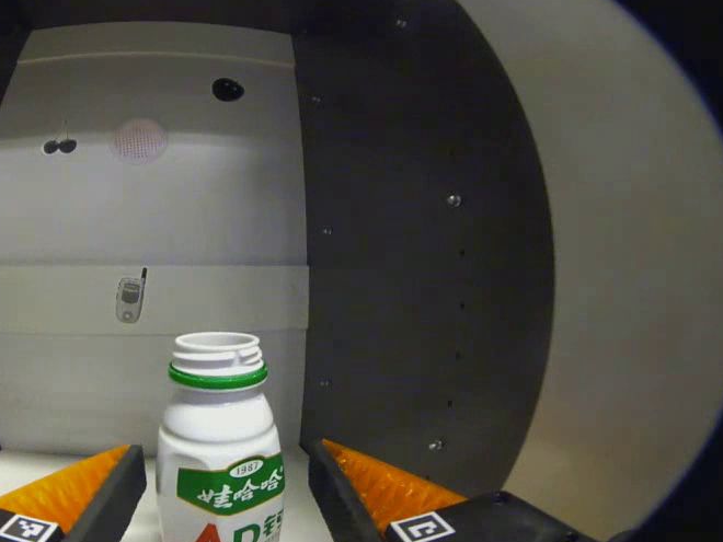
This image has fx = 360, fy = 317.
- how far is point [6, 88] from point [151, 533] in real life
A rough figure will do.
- Roughly 57cm
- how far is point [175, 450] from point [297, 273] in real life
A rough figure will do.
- Roughly 30cm
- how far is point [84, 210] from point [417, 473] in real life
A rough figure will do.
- Roughly 40cm
